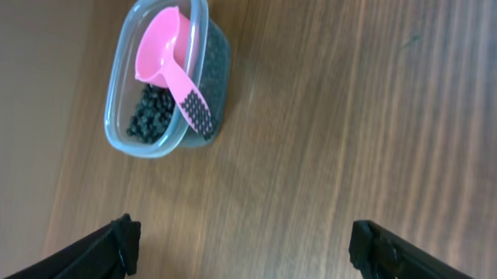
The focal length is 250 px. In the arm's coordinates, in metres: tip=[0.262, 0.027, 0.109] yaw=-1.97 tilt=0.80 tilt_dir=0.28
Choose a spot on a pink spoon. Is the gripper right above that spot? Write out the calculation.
Pink spoon: at (173, 23)
Spot straight below the gripper: (331, 206)
Error right in the image ≈ -0.118 m
Error up in the image ≈ 0.162 m
Image right, in the arm's axes = (cos(yaw), sin(yaw)) = (cos(-1.97), sin(-1.97)) = (-0.389, -0.921)
Image up, in the arm's axes = (-sin(yaw), cos(yaw)) = (0.921, -0.389)
Move = error right * image right + error up * image up = -0.118 * (-0.389, -0.921) + 0.162 * (0.921, -0.389) = (0.195, 0.046) m
New position = tip + move = (0.262, 0.027) + (0.195, 0.046) = (0.457, 0.073) m
Distance to move = sqrt(0.195^2 + 0.046^2) = 0.200 m
Lined up (within 0.02 m)? 0.200 >= 0.02, so no
